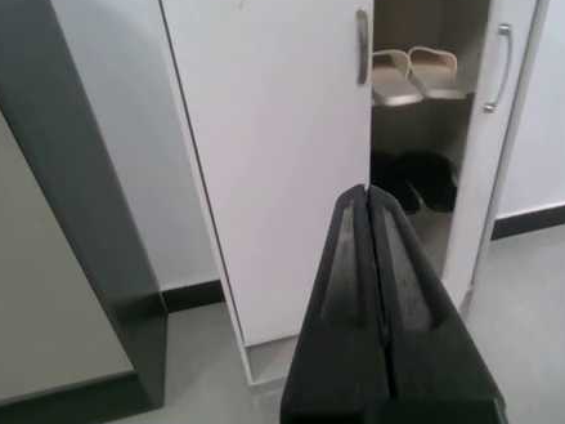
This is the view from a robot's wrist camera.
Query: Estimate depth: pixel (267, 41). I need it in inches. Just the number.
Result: 18.5
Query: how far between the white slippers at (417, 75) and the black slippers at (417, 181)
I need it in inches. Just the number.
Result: 7.4
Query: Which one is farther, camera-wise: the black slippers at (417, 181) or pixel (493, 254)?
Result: pixel (493, 254)
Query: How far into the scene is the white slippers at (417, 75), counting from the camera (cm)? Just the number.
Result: 61.4
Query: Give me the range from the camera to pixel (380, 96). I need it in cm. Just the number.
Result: 57.0
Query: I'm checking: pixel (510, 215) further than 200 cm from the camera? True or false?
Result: false
